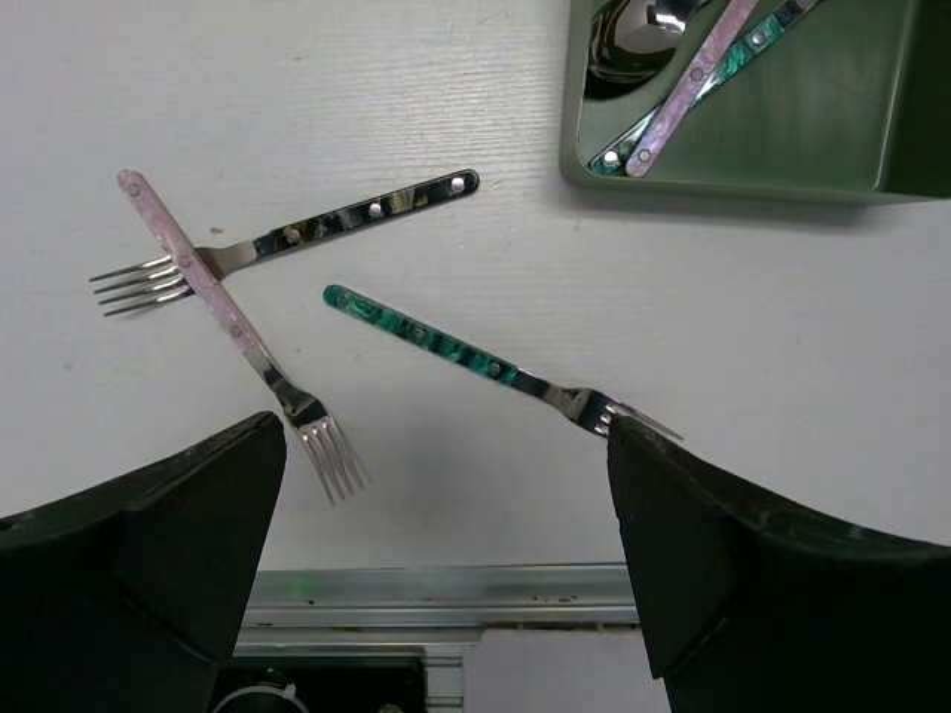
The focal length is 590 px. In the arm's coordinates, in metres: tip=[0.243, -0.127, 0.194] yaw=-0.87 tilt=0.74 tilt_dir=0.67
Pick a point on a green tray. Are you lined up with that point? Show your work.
Green tray: pixel (837, 118)
Going straight down, the gripper lands at: (446, 344)
Offset right in the image: about 0.209 m
Offset up in the image: about 0.123 m
Image right, in the arm's axes = (cos(yaw), sin(yaw)) = (cos(-0.87), sin(-0.87)) = (0.645, -0.764)
Image up, in the arm's axes = (-sin(yaw), cos(yaw)) = (0.764, 0.645)
Move = offset right * image right + offset up * image up = 0.209 * (0.645, -0.764) + 0.123 * (0.764, 0.645) = (0.229, -0.080) m
New position = tip + move = (0.243, -0.127) + (0.229, -0.080) = (0.472, -0.207) m
Distance to move = sqrt(0.229^2 + (-0.080)^2) = 0.243 m
Lined up (within 0.02 m)? 0.243 >= 0.02, so no
